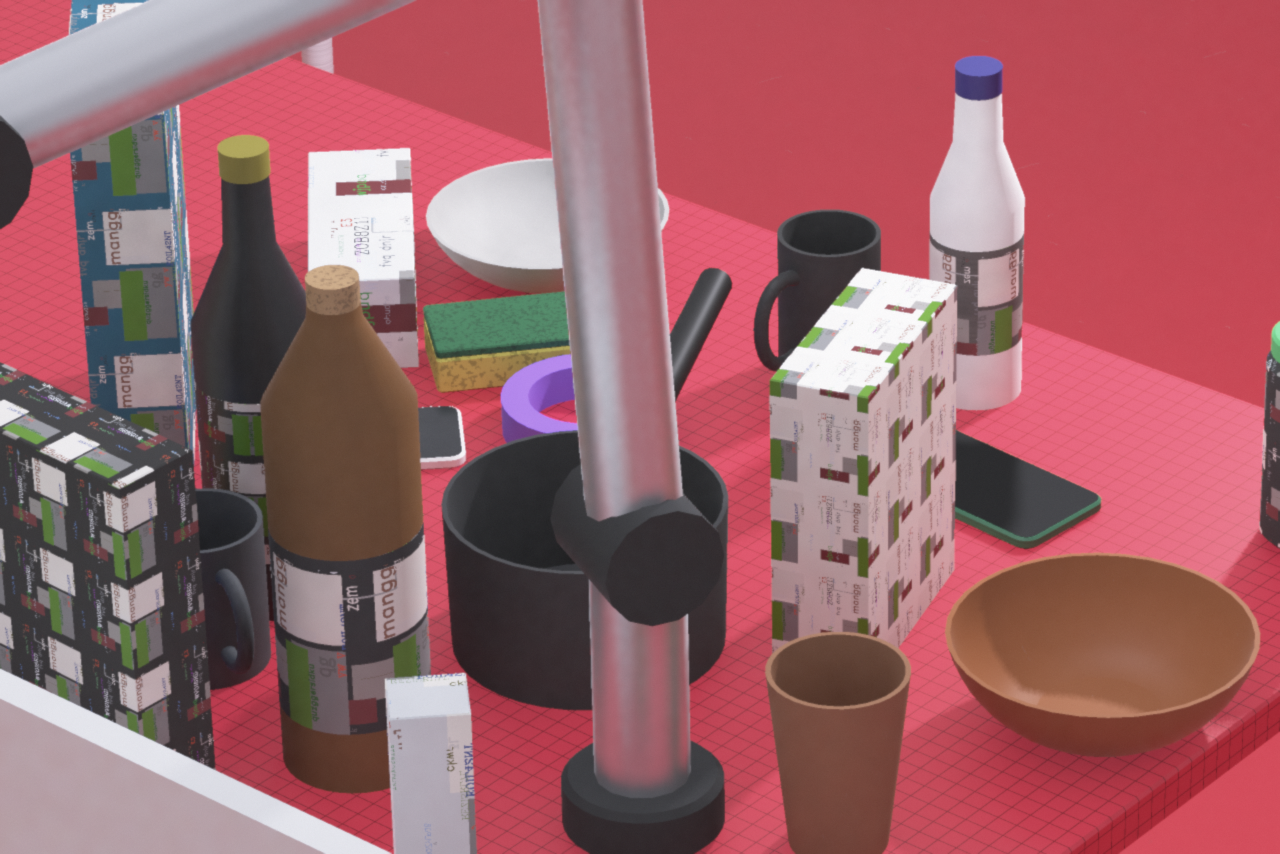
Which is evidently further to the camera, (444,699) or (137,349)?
(137,349)

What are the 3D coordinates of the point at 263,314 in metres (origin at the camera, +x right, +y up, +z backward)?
(-0.221, 0.066, -3.055)

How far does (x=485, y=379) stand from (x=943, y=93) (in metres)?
2.18

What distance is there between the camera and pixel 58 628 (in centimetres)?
287.0

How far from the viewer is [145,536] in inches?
110.53

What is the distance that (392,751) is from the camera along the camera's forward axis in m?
2.71

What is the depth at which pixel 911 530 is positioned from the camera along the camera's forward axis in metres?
3.09

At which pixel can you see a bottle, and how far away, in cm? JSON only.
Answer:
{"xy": [981, 240], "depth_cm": 329.7}

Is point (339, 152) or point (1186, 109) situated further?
point (1186, 109)

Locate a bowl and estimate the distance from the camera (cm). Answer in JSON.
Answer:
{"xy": [1102, 650], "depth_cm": 307.8}

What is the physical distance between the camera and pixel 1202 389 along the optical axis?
337.5 centimetres

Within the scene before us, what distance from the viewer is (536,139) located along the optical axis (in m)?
5.43

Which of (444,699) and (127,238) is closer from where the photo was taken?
(444,699)

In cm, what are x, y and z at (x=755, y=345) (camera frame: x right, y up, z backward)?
(7.4, 5.2, -334.2)

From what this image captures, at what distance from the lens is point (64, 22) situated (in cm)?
390.4

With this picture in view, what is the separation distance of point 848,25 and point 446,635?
2613 millimetres

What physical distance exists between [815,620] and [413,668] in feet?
0.82

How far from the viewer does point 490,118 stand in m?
5.47
